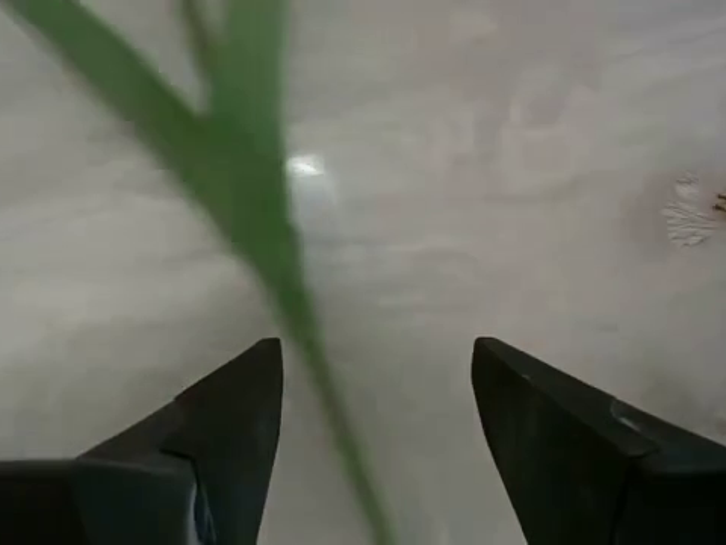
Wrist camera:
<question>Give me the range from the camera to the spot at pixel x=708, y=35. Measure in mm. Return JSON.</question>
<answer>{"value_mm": 158}</answer>
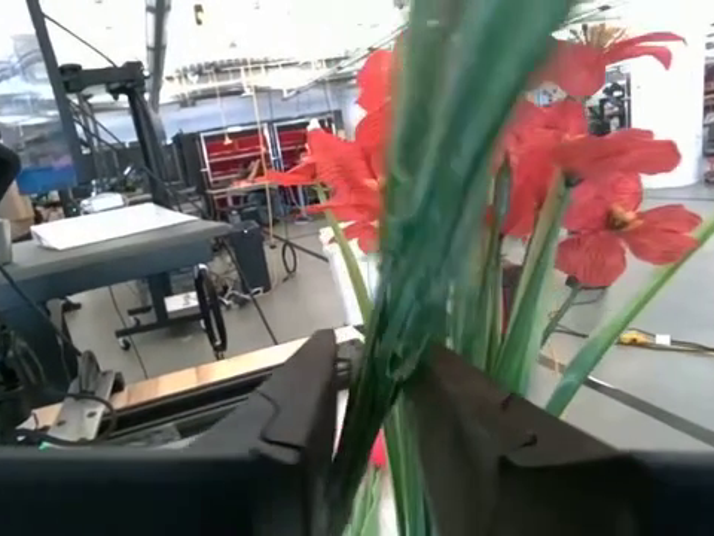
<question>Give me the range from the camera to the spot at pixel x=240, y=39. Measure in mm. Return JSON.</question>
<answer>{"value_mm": 4394}</answer>
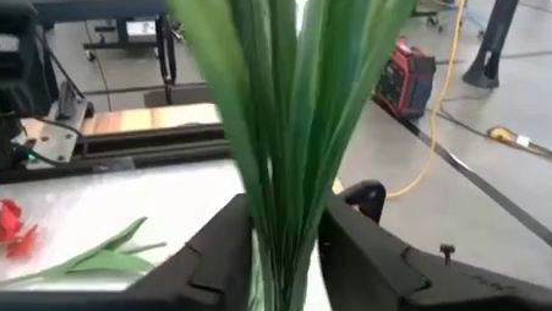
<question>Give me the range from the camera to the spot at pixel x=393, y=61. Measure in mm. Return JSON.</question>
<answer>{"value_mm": 2492}</answer>
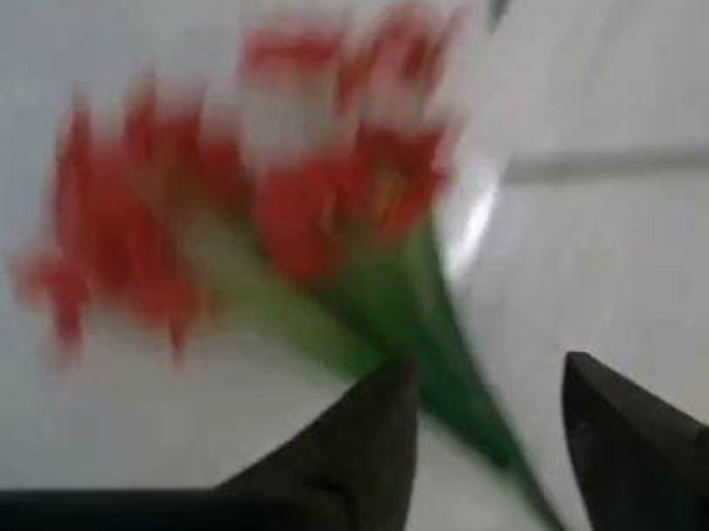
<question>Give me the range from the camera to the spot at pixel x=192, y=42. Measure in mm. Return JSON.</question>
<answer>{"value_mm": 192}</answer>
